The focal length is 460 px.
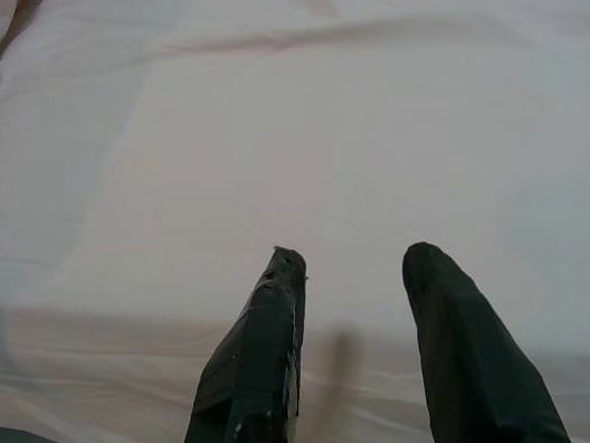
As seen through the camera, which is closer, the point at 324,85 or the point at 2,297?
the point at 2,297

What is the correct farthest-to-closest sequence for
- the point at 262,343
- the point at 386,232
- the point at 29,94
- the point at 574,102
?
the point at 29,94
the point at 574,102
the point at 386,232
the point at 262,343

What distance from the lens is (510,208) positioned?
20.9cm

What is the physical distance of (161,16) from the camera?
34.6cm

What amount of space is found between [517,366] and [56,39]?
0.380 meters

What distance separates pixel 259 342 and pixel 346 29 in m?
0.285

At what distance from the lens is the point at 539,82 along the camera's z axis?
0.258 metres

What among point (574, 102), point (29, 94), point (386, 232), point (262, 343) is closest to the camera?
point (262, 343)

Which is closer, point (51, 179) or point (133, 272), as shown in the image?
point (133, 272)

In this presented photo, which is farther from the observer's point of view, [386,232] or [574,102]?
[574,102]

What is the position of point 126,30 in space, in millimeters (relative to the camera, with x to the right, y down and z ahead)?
(-126, -142, 339)

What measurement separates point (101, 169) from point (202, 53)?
0.370 feet

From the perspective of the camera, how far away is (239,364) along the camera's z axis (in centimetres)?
6.7

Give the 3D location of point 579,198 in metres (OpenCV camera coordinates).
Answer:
(0.133, -0.011, 0.207)

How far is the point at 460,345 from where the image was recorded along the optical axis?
0.234 feet

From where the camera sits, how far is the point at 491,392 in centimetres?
6.3

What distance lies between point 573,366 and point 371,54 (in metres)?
0.211

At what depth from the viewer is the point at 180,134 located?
10.23 inches

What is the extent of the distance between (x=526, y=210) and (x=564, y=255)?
26mm

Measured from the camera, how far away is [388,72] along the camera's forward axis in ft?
0.911

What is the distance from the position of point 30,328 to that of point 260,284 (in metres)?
0.180

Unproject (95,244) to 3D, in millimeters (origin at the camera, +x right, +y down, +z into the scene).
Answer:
(-98, 11, 225)

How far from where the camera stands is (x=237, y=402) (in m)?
0.061
